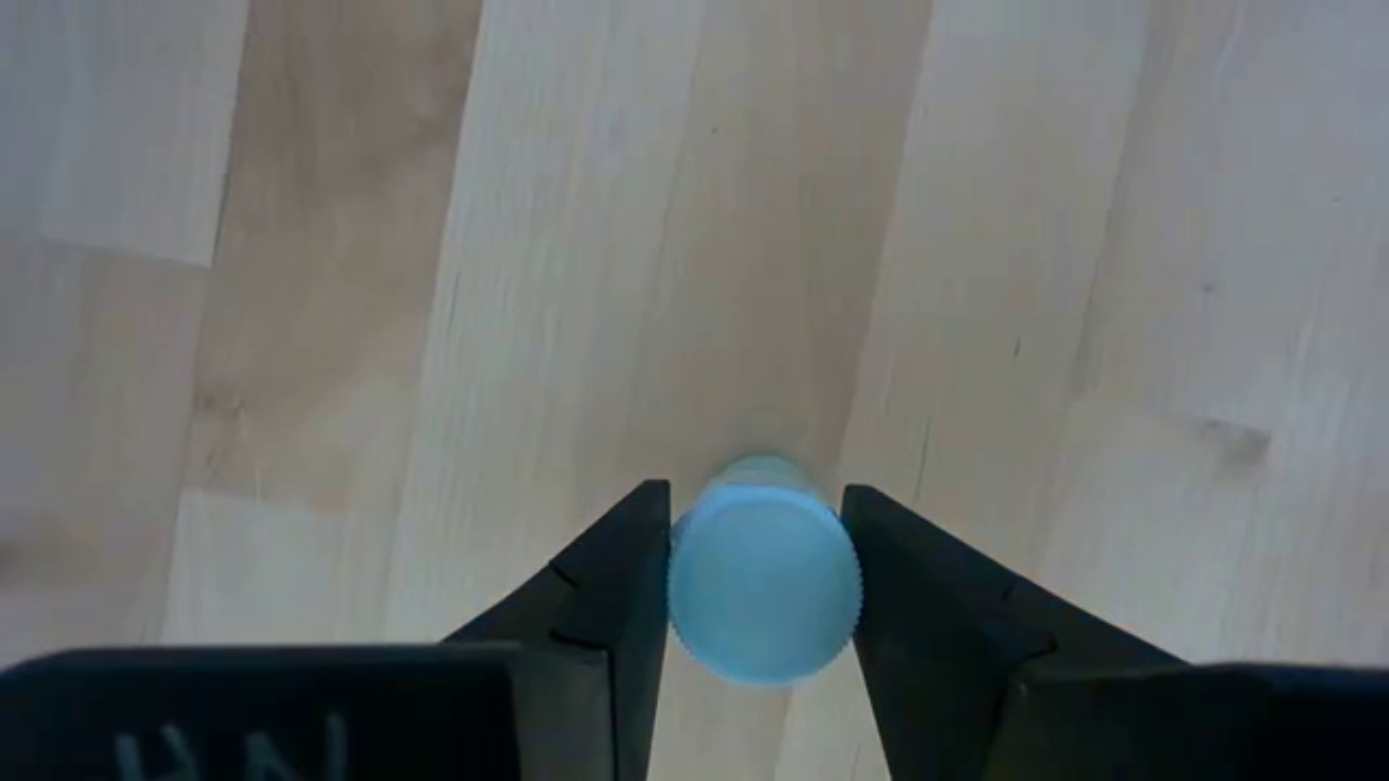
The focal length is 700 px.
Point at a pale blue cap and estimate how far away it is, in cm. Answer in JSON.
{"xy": [758, 569], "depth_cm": 9.3}
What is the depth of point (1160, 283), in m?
0.153
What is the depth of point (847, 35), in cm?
14.7
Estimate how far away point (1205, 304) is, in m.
0.153
